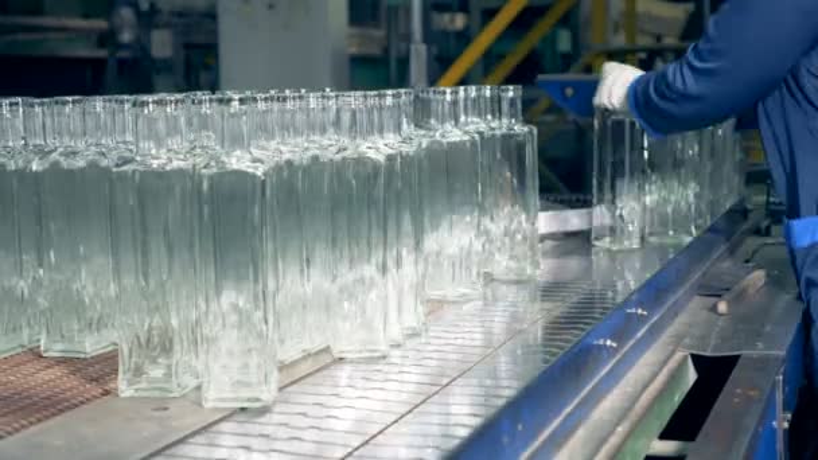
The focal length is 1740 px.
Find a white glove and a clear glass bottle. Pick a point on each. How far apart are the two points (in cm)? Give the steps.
White glove: pixel (615, 86), depth ≈ 262.6 cm
Clear glass bottle: pixel (236, 266), depth ≈ 185.2 cm
Offset in the image plane ≈ 55.8 cm
Depth offset = 262.6 - 185.2 = 77.4 cm
Total distance = sqrt(offset in the image plane^2 + depth offset^2) = sqrt(55.8^2 + 77.4^2) = 95.4 cm
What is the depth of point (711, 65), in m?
2.372
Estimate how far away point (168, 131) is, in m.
1.886
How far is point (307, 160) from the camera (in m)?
1.958
